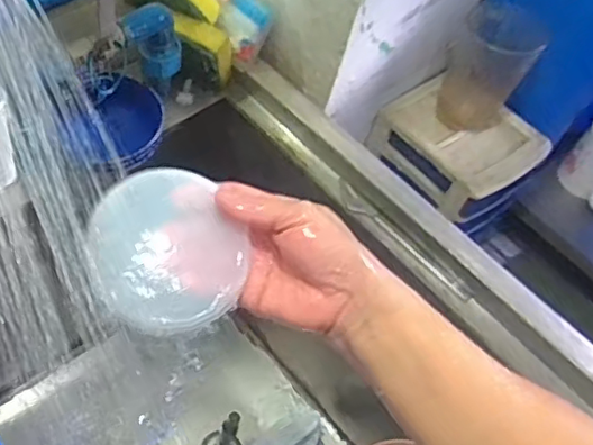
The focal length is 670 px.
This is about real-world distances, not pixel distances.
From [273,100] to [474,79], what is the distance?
24.9 cm

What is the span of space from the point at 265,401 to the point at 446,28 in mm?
559

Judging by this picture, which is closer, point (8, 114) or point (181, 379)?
point (8, 114)

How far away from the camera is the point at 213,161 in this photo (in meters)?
0.78

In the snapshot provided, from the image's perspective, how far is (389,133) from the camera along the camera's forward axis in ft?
2.97

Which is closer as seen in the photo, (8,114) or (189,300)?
(189,300)

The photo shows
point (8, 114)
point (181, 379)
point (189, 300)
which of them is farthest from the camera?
point (181, 379)

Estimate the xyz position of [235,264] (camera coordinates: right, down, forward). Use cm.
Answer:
(-4.2, 2.8, 43.4)

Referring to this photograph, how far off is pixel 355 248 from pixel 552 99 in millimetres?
637

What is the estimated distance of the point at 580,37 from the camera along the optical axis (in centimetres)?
88.9

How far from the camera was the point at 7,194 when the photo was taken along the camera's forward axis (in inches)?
23.92

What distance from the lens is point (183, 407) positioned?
3.088 ft

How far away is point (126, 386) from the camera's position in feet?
2.97

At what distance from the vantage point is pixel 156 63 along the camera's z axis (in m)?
0.69

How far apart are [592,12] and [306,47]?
1.167 feet

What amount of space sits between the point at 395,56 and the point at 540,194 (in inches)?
15.20

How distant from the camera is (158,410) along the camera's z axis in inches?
36.00

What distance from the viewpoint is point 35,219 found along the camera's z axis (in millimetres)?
628

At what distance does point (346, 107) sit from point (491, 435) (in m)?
0.48

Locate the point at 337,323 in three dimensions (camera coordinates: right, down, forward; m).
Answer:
(0.022, 0.063, 0.424)

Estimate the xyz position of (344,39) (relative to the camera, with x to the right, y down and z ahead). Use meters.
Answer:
(0.040, -0.178, 0.685)

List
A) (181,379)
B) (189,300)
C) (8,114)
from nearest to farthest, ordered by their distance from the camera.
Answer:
(189,300) → (8,114) → (181,379)

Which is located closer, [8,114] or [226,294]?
[226,294]
